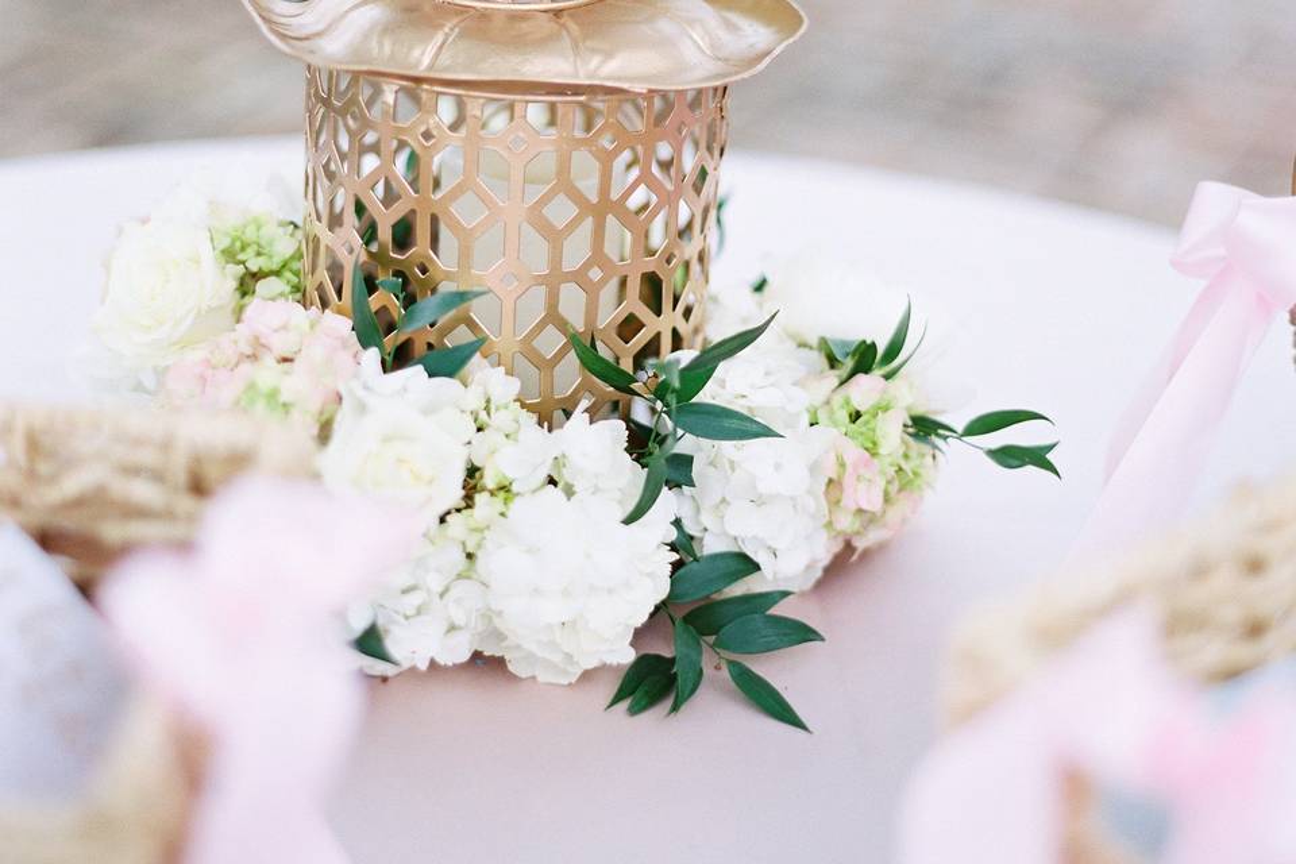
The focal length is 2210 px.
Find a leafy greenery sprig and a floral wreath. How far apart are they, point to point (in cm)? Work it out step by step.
Leafy greenery sprig: at (698, 571), depth ≈ 90.9 cm
Floral wreath: at (569, 490), depth ≈ 89.8 cm
Difference in the image plane ≈ 6.3 cm
Depth difference = 90.9 − 89.8 = 1.1 cm
Total distance = √(difference in the image plane² + depth difference²) = √(6.3² + 1.1²) = 6.4 cm
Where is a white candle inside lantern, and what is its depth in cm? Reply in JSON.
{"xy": [540, 245], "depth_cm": 93.8}
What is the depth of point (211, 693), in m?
0.62
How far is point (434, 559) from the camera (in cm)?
86.9
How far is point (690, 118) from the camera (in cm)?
91.9
